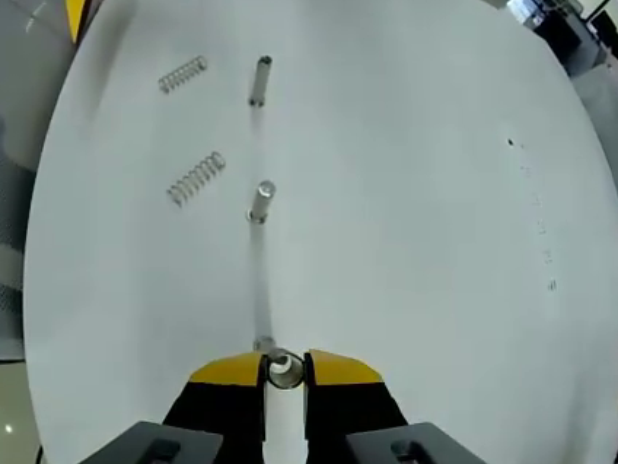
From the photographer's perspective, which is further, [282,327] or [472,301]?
[472,301]

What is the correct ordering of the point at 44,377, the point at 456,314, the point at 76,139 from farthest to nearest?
the point at 456,314 > the point at 76,139 > the point at 44,377

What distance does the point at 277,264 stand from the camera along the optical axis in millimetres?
237

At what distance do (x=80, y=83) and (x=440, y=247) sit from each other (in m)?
0.403

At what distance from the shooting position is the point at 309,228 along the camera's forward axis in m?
0.252

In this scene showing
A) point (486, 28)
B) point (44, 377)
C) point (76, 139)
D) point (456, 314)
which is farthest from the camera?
point (486, 28)

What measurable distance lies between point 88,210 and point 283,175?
6.64 inches

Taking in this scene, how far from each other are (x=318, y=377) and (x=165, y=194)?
19.5cm

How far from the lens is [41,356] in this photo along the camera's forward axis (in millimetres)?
160

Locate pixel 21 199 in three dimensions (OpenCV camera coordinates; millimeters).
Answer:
(-272, -29, 197)

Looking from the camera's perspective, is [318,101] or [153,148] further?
[318,101]

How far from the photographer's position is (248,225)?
0.783 ft

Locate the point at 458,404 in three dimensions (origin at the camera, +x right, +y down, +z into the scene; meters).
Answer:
(0.153, 0.171, 0.247)

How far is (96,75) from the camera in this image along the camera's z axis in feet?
0.768

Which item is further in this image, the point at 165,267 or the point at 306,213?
the point at 306,213

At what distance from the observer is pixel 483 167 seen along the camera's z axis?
0.340 m

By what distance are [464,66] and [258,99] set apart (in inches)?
14.29

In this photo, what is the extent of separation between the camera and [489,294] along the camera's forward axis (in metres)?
0.290

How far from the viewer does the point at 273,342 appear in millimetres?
220

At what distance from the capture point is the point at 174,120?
0.245m

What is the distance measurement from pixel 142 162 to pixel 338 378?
0.228 meters

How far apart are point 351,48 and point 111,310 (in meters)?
0.379

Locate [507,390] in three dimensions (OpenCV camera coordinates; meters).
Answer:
(0.236, 0.182, 0.269)
